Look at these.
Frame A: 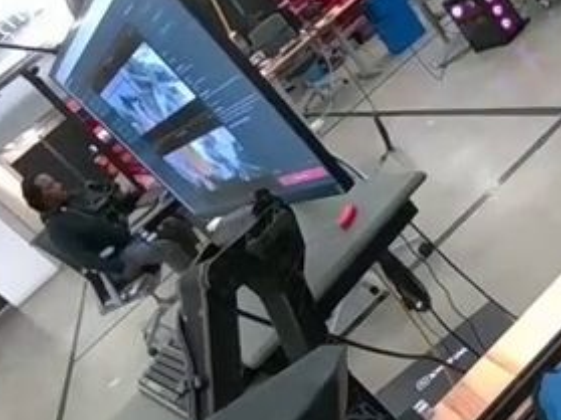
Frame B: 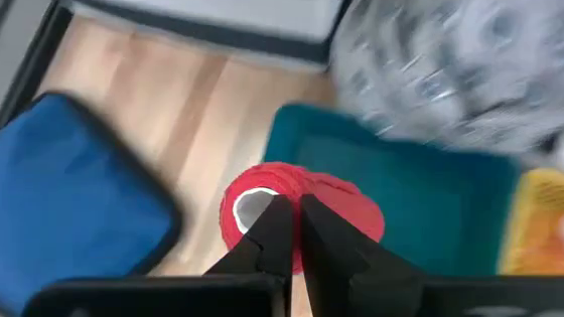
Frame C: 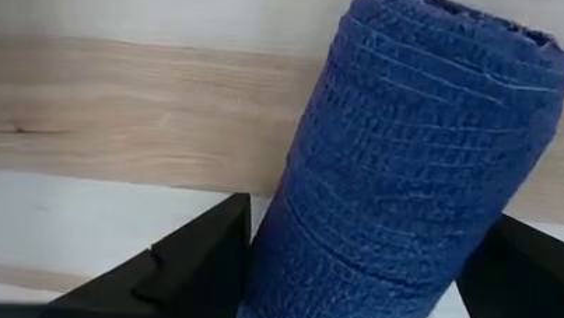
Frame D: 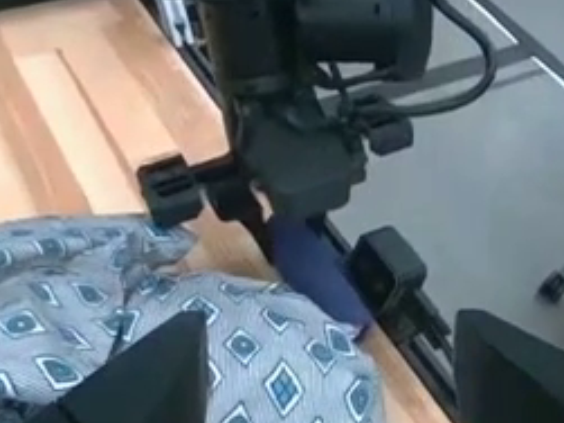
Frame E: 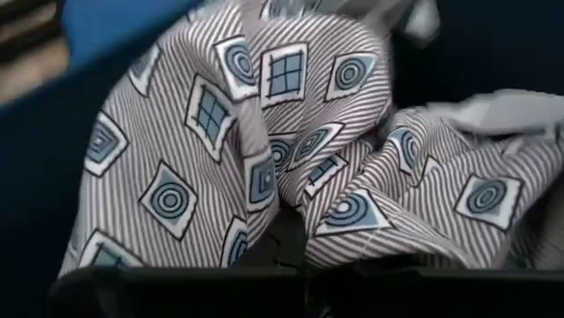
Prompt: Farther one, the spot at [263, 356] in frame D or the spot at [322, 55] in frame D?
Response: The spot at [322, 55] in frame D.

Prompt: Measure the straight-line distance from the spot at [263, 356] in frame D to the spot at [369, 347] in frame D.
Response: 17.9 centimeters.

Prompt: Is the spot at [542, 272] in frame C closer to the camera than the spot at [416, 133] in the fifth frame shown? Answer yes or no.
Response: Yes.

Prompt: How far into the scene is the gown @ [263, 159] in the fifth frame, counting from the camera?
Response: 9.7 centimeters.

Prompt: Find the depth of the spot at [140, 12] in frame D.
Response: 71.8 centimeters.

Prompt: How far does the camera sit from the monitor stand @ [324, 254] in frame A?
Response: 120.1 centimeters.

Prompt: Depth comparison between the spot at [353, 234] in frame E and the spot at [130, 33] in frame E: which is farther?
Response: The spot at [130, 33] in frame E.

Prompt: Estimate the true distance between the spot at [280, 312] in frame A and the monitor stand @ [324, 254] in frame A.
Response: 54.7 centimeters.

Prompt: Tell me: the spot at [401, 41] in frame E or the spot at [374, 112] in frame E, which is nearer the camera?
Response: The spot at [374, 112] in frame E.

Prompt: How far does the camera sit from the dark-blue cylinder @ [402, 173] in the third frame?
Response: 7.3 centimeters.

